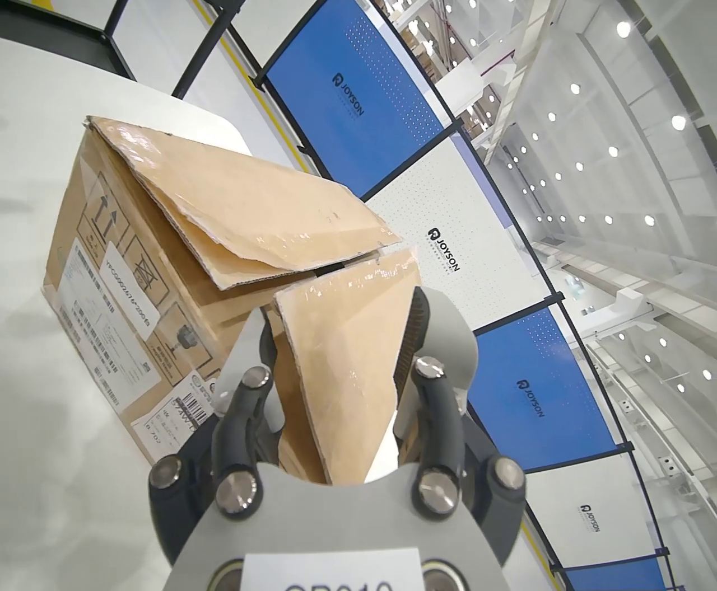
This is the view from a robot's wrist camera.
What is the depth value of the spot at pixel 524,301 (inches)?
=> 81.3 inches
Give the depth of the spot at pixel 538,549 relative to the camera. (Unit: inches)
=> 90.2 inches
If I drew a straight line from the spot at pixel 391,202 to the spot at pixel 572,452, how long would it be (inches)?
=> 102.2 inches
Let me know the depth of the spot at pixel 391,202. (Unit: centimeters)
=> 232.6 centimeters
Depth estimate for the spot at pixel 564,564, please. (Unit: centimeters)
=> 235.9 centimeters
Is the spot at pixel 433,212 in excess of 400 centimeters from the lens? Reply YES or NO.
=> NO
